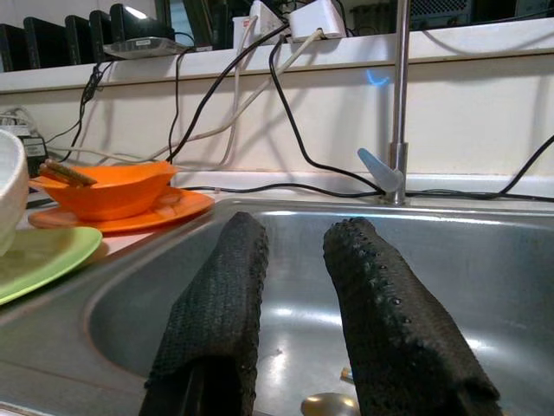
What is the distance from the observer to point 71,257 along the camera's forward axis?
0.298 metres

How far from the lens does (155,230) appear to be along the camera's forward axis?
0.403m

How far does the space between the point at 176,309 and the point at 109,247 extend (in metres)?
0.334

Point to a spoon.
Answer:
[325,404]

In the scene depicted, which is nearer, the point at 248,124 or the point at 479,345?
the point at 479,345

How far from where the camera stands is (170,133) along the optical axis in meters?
0.620

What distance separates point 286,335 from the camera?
0.480 m

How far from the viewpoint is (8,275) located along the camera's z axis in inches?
11.10

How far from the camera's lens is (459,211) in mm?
447

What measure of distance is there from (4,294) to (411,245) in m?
0.427

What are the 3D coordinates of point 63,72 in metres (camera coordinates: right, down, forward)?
(-0.409, -0.252, 0.657)

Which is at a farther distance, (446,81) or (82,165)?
(82,165)

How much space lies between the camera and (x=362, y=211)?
47.7cm

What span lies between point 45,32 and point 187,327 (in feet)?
2.954

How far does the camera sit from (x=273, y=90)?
1.858ft

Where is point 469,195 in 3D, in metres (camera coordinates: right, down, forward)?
(0.278, -0.013, 0.500)

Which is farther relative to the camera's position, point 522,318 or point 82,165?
point 82,165

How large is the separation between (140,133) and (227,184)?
0.660 ft
